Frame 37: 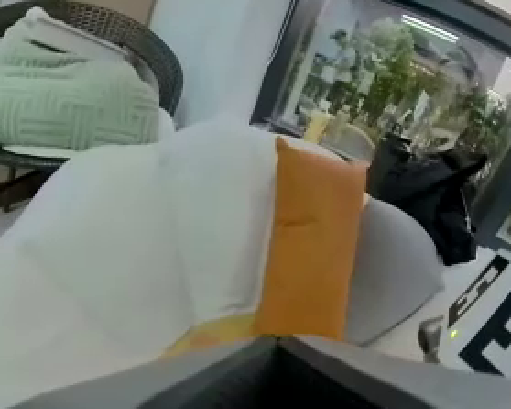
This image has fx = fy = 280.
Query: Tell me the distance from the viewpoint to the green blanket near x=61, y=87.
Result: 43.0 centimetres
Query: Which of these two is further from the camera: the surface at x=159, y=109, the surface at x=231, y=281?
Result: the surface at x=159, y=109
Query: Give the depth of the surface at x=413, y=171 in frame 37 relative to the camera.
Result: 63.9 centimetres
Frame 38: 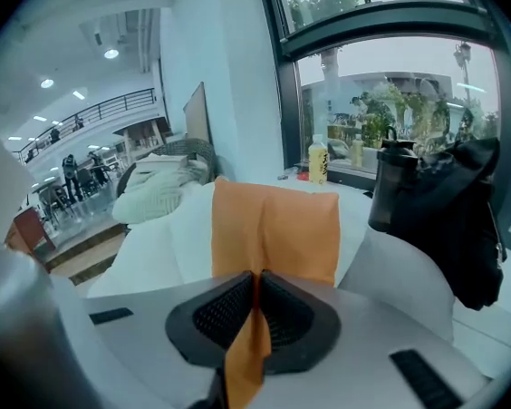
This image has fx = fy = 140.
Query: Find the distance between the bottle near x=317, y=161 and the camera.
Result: 39.9 centimetres
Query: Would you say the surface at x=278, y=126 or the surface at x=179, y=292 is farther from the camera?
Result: the surface at x=278, y=126
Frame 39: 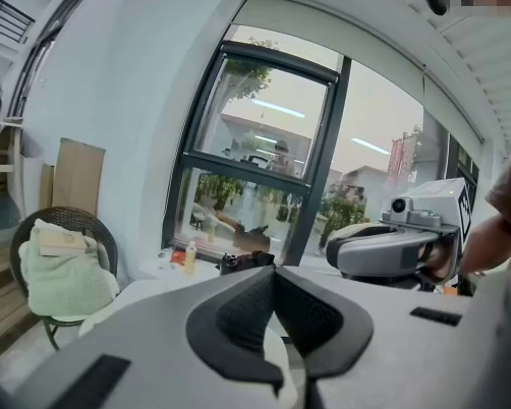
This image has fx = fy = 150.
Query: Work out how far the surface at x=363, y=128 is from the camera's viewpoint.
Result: 89.0 centimetres
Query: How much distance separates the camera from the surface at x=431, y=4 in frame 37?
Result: 66.3 centimetres
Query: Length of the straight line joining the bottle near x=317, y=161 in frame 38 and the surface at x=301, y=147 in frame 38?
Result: 35.6 centimetres
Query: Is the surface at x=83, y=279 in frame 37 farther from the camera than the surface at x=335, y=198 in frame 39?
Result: no
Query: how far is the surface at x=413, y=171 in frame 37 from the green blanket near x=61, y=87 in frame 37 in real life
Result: 79.2 centimetres
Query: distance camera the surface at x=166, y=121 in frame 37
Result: 57.3 centimetres
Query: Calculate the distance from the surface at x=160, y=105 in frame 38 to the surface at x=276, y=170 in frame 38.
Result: 591.8 centimetres
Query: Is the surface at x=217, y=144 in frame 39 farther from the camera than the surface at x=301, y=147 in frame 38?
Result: yes
